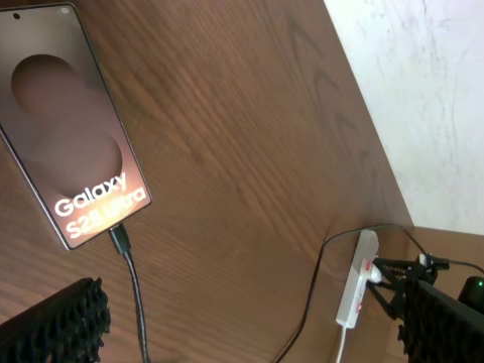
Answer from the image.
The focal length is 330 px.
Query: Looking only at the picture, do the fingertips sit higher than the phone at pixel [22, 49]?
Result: no
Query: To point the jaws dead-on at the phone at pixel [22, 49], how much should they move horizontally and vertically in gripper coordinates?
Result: left: 15.1 cm, up: 5.7 cm
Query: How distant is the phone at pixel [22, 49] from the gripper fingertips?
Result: 22.1 cm
